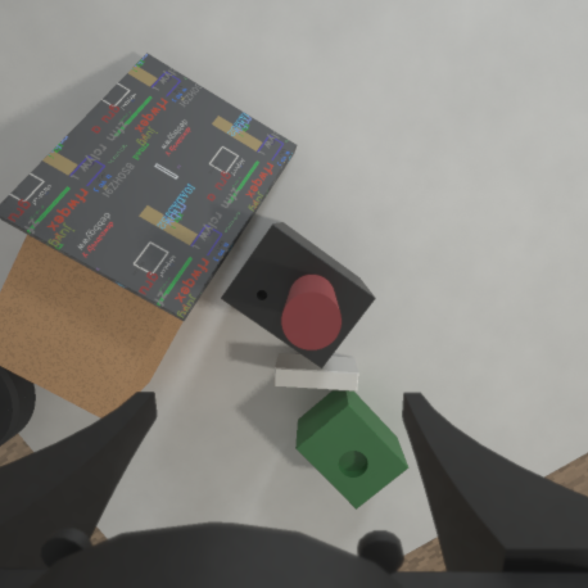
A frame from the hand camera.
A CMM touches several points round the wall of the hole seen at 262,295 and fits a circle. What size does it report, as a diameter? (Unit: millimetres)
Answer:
Approx. 6 millimetres.
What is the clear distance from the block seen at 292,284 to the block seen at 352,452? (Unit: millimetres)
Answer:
Approx. 44 millimetres.
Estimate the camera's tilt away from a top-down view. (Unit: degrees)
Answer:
Approx. 12 deg.
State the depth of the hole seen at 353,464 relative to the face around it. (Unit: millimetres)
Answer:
Approx. 7 millimetres.
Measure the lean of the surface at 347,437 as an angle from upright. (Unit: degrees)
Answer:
Approx. 90 deg.
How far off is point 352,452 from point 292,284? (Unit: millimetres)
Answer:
Approx. 142 millimetres.
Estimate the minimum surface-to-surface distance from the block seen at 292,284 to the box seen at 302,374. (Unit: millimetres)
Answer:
Approx. 19 millimetres.
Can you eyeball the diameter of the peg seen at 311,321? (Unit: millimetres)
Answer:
Approx. 26 millimetres.
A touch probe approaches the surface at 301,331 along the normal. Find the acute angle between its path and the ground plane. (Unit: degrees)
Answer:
Approx. 90 deg.
